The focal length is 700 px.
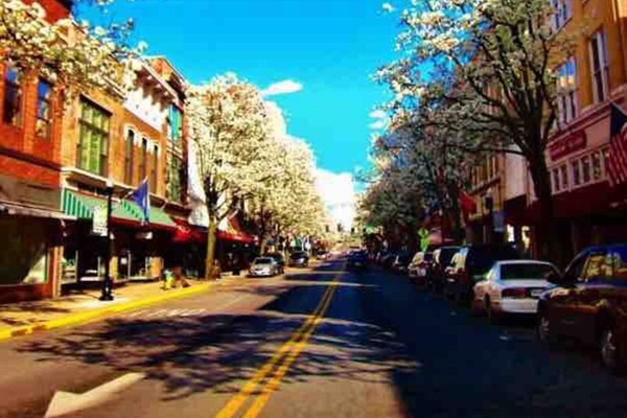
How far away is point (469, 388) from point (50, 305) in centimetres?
1749

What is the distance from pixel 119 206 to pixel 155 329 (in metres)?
17.0

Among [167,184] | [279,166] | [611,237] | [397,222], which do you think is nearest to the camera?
[611,237]

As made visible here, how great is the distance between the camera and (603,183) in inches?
978

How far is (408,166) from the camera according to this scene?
149 feet

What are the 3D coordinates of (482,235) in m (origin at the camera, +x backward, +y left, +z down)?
(-50.59, -12.26, 1.94)

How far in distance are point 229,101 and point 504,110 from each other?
86.8 feet

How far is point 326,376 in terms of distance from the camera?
9461 mm

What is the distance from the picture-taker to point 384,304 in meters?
23.0

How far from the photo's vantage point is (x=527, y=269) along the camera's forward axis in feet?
55.5

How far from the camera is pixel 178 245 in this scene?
45.8 meters

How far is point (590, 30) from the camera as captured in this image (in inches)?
1021

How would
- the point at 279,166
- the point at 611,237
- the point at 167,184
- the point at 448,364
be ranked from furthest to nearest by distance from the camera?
the point at 279,166 > the point at 167,184 > the point at 611,237 > the point at 448,364

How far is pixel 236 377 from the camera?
940 centimetres

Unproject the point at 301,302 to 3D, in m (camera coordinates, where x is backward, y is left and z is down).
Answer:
(-23.94, 0.41, 3.22)

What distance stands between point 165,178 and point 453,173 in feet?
56.7

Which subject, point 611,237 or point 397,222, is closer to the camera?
point 611,237

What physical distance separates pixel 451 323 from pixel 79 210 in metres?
16.1

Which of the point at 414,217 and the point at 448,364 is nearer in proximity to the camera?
the point at 448,364

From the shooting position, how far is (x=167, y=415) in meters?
7.21

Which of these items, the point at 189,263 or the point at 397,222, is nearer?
the point at 189,263

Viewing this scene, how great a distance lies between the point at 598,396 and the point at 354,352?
458cm

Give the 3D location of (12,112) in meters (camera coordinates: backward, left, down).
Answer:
(-23.22, 10.05, -3.22)
